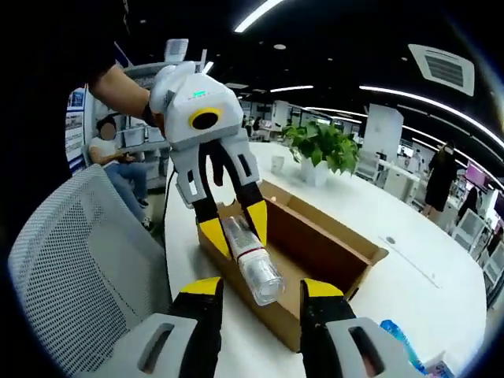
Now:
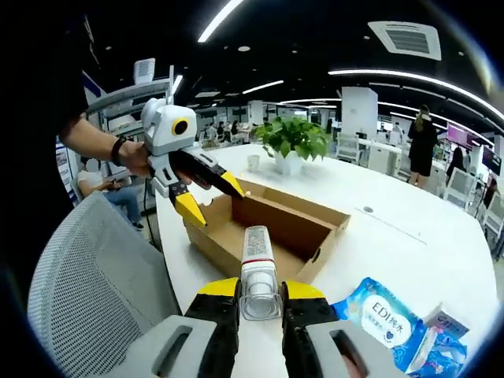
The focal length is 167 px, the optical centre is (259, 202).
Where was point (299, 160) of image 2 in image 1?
[327, 171]
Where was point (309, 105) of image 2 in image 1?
[334, 115]
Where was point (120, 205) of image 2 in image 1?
[128, 180]
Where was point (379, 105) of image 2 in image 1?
[403, 129]
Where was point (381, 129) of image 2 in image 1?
[401, 153]
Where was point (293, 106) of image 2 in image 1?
[317, 114]
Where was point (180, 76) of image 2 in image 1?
[211, 63]
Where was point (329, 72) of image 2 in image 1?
[360, 86]
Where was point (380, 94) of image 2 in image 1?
[406, 118]
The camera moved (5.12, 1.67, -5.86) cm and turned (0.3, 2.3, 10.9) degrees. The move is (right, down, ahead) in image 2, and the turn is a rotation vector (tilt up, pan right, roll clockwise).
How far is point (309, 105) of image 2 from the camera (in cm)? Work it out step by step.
In image 1: (334, 115)
Lens distortion: too large to triangulate
Estimated depth ≈ 527.2 cm
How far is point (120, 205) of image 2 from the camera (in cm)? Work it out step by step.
In image 1: (128, 180)
Lens distortion: too large to triangulate
Estimated depth ≈ 144.0 cm
